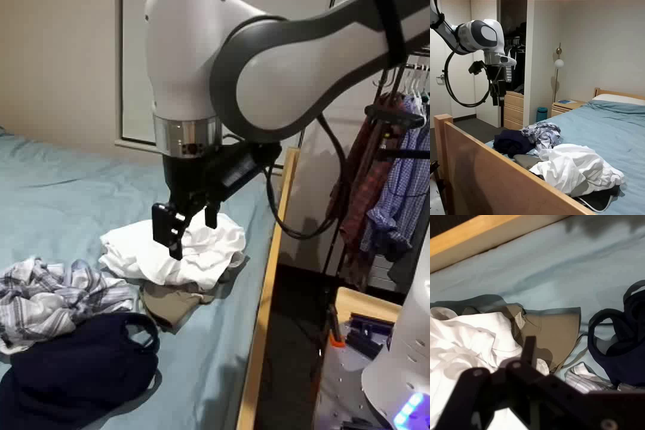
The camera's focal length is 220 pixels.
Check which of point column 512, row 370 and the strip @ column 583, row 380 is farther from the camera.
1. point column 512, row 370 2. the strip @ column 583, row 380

2

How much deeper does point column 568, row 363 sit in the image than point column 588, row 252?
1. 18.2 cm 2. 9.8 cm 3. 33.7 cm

2

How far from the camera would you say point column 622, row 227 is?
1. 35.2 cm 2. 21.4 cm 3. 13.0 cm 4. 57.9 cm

1

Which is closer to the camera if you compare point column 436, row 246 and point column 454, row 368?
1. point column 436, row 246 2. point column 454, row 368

1

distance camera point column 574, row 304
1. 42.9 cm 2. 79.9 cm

1

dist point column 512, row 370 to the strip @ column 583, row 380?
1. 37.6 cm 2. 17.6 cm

1

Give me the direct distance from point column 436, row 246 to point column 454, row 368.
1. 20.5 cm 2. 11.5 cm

1

